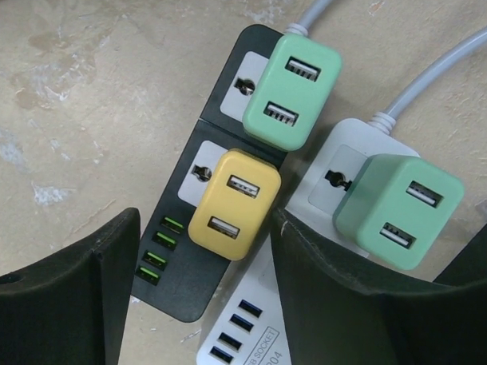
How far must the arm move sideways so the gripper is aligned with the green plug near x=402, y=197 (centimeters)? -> right by 7.3
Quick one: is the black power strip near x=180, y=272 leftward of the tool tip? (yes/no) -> Yes.
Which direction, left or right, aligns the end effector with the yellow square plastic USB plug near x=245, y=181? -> right
